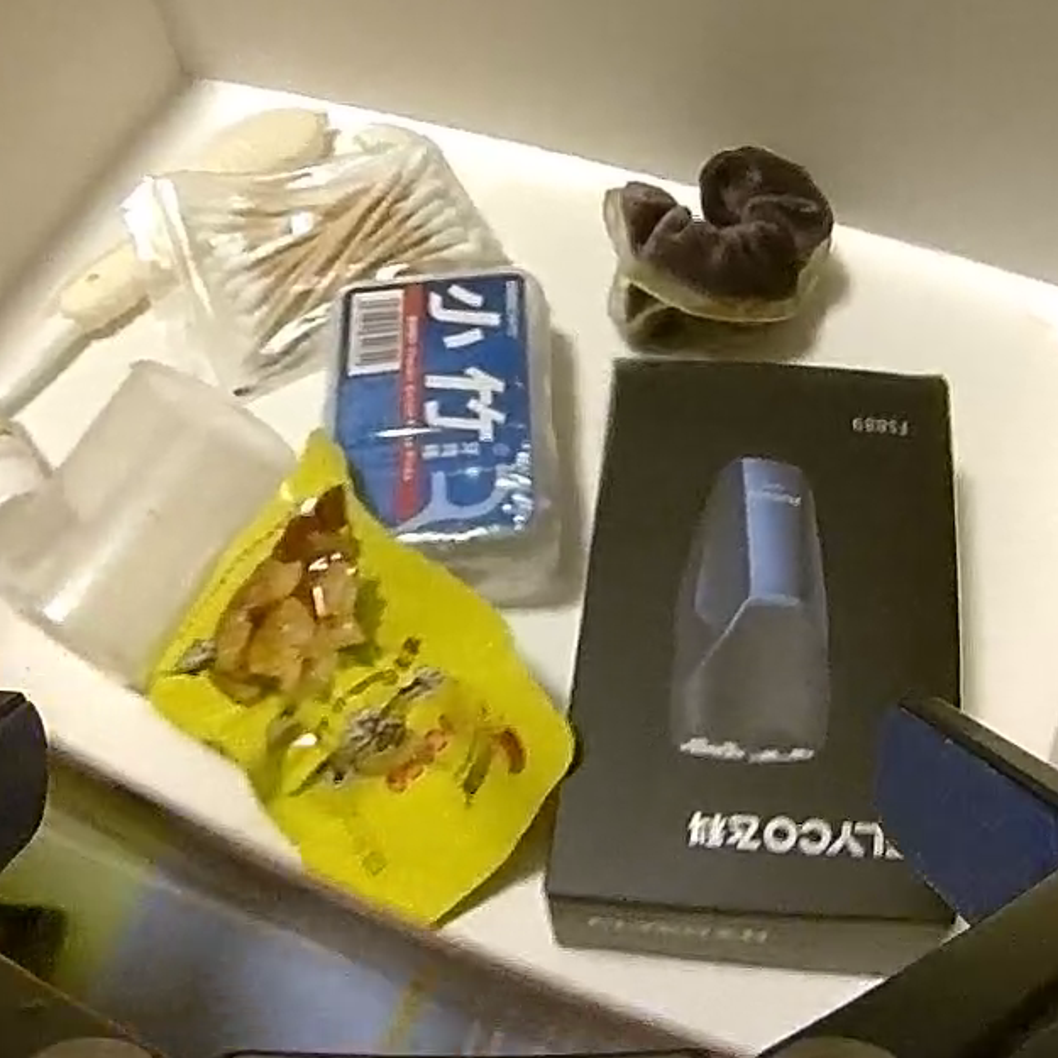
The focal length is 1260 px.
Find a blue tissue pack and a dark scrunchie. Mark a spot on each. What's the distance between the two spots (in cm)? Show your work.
Blue tissue pack: pixel (454, 408), depth ≈ 29.4 cm
Dark scrunchie: pixel (716, 239), depth ≈ 30.1 cm
Gap across the image ≈ 7.6 cm
Depth gap = 30.1 − 29.4 = 0.7 cm
Total distance = √(gap across the image² + depth gap²) = √(7.6² + 0.7²) = 7.6 cm
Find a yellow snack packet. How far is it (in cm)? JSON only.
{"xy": [361, 705], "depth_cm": 25.4}
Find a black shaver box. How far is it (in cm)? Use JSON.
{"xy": [760, 637], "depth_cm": 23.5}
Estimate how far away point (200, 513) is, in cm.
30.6
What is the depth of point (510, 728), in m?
0.234
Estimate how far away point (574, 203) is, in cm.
36.2
